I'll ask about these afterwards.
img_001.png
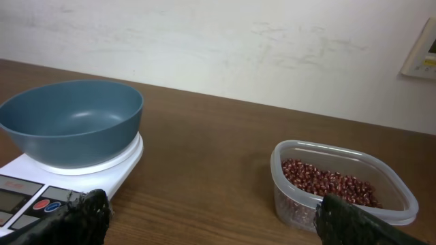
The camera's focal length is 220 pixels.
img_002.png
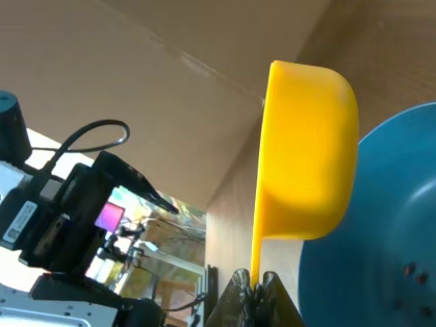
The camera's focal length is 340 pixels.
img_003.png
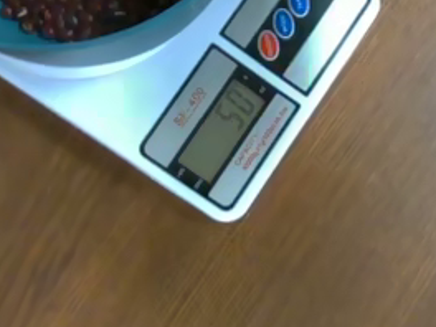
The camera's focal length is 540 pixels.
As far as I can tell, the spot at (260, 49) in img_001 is 21.9in from the camera.
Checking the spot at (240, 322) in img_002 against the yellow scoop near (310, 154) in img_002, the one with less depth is the spot at (240, 322) in img_002.
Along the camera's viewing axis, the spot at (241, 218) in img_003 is 11.3in out.
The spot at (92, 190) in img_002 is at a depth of 13.1in.
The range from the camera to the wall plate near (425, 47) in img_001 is 19.1in.
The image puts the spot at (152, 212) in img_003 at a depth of 11.4in.
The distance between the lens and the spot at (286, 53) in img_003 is 11.2in.
